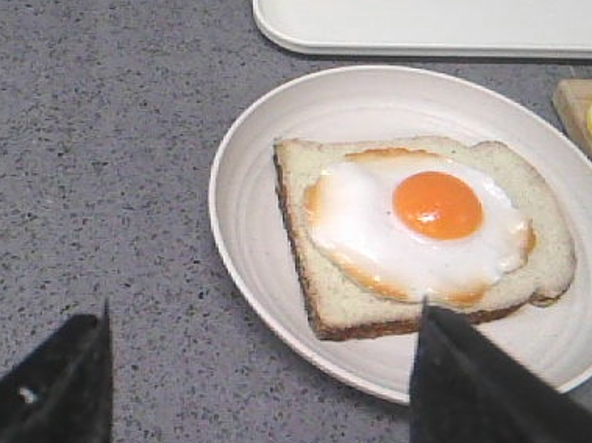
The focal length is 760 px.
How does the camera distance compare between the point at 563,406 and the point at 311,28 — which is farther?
the point at 311,28

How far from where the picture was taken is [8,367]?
12.05 inches

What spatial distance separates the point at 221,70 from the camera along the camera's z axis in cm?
43.4

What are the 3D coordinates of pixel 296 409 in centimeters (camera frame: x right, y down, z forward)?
(0.0, 7.6, 31.5)

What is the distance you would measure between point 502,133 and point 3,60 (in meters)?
0.273

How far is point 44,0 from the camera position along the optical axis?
1.470ft

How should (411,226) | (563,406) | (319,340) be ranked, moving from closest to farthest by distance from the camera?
(563,406) → (319,340) → (411,226)

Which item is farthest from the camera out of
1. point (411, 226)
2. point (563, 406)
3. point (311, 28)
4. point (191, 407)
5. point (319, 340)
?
point (311, 28)

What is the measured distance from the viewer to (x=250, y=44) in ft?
1.485

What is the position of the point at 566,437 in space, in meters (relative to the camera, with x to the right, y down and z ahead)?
(0.028, 0.022, 0.082)

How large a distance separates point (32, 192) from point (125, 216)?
4.6 cm

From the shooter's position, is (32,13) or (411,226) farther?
(32,13)

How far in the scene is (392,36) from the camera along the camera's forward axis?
0.477 meters

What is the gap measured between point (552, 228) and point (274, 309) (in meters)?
0.143

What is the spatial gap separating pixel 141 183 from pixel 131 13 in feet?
0.444

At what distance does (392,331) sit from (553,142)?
0.141 meters

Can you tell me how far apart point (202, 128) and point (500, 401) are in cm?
33.0

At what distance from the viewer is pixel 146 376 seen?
0.312 meters

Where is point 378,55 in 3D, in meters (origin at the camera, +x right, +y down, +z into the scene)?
(0.050, -0.101, 0.462)

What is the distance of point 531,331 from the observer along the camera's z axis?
0.352 m

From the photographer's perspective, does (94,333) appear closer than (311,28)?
Yes

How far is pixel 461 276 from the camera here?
1.119ft

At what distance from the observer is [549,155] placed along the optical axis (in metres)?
0.400
